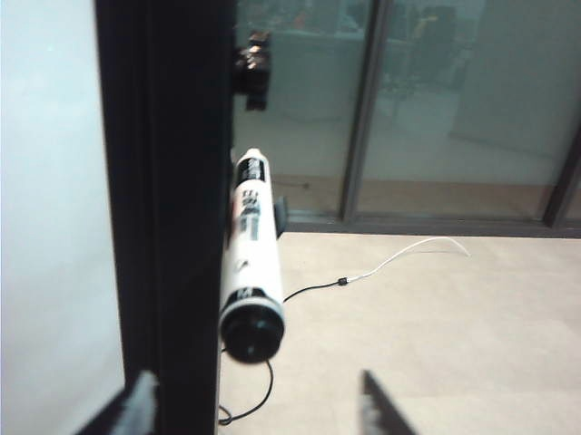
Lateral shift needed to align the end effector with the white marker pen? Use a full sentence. Seen from the wrist camera, the white marker pen is offset from the fingertips by 0.3 centimeters to the left.
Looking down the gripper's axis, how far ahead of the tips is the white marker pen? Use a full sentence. The approach-axis offset between the TCP and the white marker pen is 2.5 centimeters.
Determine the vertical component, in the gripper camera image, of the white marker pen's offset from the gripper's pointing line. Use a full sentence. The gripper's vertical error to the white marker pen, expressed in its own frame, is 1.4 centimeters up.
